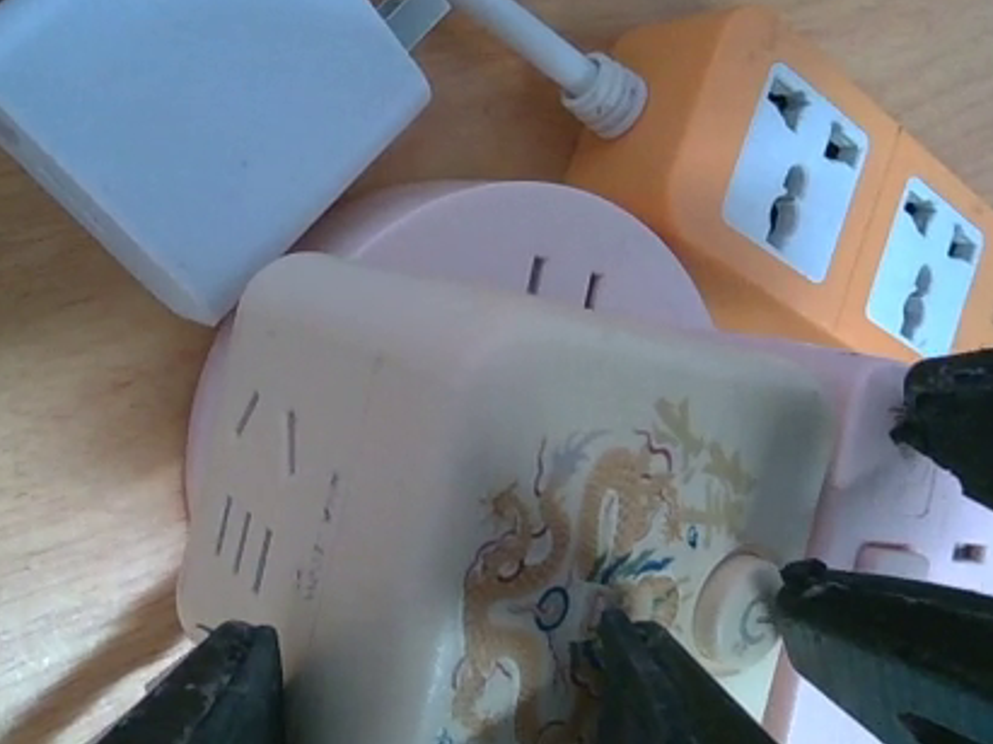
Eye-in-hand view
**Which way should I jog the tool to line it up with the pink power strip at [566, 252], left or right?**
right

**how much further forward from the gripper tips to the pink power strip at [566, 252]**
around 81 millimeters

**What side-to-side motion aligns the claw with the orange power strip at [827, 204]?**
78 millimeters right

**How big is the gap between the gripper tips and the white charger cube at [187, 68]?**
around 84 millimeters

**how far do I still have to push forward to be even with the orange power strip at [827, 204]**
around 115 millimeters

